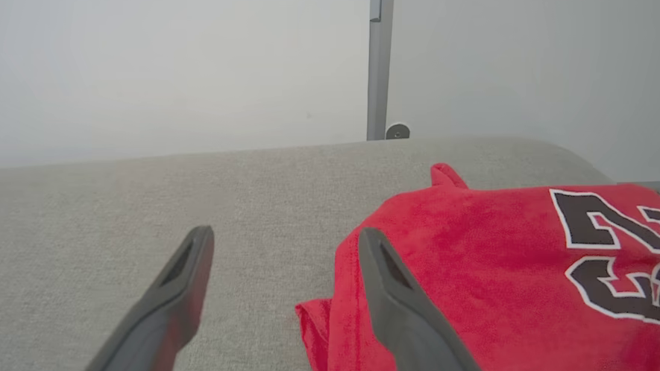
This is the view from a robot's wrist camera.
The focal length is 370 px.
the garment near (476, 278) depth	0.227 m
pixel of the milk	not in the image
